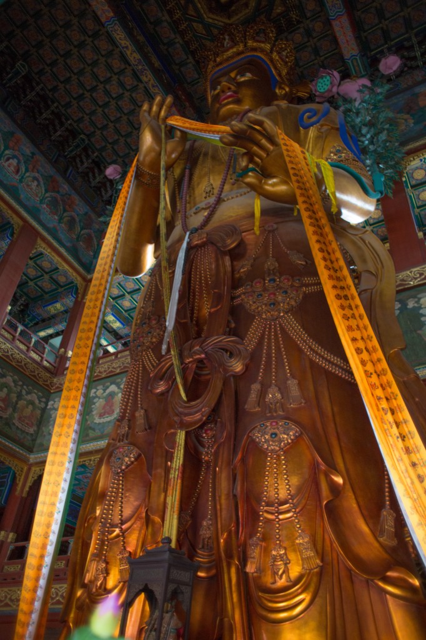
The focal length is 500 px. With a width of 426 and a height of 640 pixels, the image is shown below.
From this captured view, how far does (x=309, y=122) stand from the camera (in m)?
2.36

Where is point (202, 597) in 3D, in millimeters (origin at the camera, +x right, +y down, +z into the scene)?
(-29, 782, 1412)

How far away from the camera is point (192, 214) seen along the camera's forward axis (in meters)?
2.36

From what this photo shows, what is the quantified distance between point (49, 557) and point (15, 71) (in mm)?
5199

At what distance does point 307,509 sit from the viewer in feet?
4.40

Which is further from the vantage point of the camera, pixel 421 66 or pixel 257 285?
pixel 421 66

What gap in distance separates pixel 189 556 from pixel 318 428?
542mm

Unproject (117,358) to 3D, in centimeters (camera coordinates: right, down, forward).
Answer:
(-107, 43, 557)

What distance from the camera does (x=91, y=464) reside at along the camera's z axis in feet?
17.2

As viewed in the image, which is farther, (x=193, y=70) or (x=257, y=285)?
(x=193, y=70)

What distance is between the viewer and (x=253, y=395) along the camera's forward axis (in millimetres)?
1586

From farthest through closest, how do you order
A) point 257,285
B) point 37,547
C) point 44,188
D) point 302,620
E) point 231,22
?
point 44,188, point 231,22, point 257,285, point 37,547, point 302,620

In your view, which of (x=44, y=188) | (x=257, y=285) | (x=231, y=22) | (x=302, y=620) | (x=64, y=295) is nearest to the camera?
(x=302, y=620)

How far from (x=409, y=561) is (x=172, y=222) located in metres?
1.79

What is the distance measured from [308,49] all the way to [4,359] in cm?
439

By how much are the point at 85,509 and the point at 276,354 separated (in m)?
0.83

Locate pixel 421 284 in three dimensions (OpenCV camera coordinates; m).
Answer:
(1.58, -0.27, 3.78)

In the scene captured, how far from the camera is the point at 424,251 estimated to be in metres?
4.05

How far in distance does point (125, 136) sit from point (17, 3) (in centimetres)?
148

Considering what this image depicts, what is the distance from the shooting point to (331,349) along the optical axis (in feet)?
5.54

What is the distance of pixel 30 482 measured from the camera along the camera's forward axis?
5.39 meters

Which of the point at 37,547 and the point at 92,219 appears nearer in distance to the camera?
the point at 37,547

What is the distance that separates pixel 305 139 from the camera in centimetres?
239
